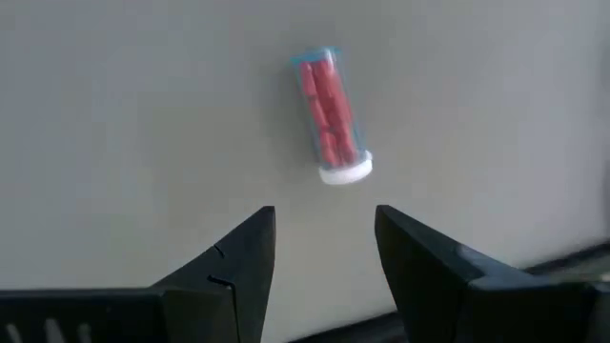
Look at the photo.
Query: Which lateral side of the fingertips, as seen in the photo, is the white cap seen at (345, 171) on?
Options: right | left
Result: right
Query: Vertical direction only, in the image: which way is the white cap seen at (345, 171) from the pink medicine bottle, up or down?
Options: down | up
Result: down
Query: Would the fingertips overshoot the level of the pink medicine bottle were the gripper moved 2.3 cm forward along its axis?
Options: Yes | No
Result: No
